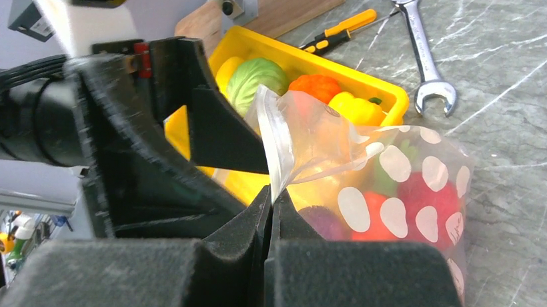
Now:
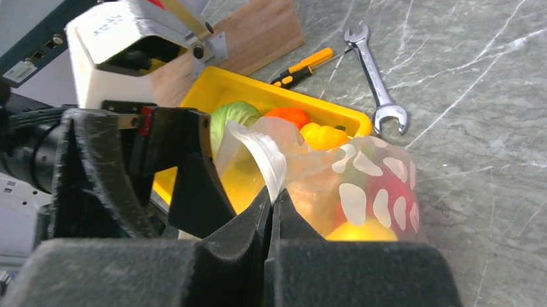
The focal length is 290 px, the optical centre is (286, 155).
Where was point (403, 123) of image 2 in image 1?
[450, 103]
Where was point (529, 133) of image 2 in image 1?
out of view
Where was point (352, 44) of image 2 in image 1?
[399, 6]
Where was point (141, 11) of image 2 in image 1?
out of view
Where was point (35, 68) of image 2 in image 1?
hidden
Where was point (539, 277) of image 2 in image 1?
out of view
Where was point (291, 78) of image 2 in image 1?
[326, 42]
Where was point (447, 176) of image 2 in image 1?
[495, 168]
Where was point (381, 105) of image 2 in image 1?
[427, 81]
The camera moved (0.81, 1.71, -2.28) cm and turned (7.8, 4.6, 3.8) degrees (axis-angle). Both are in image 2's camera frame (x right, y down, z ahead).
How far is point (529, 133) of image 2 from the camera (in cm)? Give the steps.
Match in image 1: out of view, so can't triangulate
Estimated depth ≈ 31.3 cm
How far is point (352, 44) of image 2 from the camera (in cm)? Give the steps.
Match in image 1: (399, 6)
Lens distortion: small
Corrected for the turn = (399, 6) rotated by (-7.8, -4.6, -3.8) degrees = (359, 50)
Disparity in x = 359 − 352 = 7 px, too small to triangulate
Estimated depth ≈ 48.2 cm
